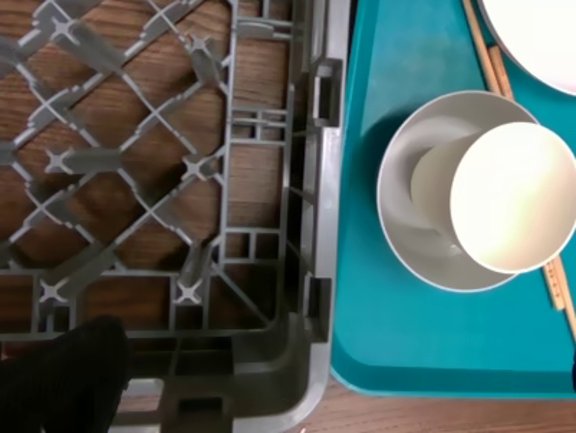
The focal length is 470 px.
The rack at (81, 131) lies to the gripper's left.
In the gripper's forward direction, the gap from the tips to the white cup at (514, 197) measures 14.0 centimetres.
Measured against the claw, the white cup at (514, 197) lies right.
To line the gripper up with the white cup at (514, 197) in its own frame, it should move 8.4 centimetres right and 4.4 centimetres down.
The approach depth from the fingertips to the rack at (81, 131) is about 16.7 centimetres.
